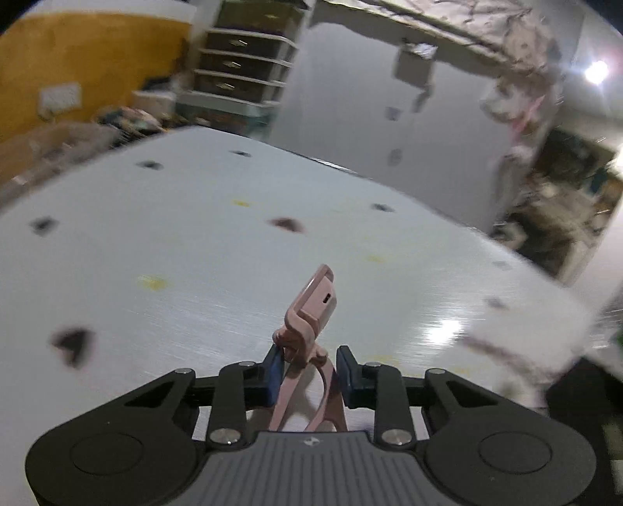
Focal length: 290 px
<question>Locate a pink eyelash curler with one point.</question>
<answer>(307, 343)</answer>
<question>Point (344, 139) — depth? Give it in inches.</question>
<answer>45</answer>
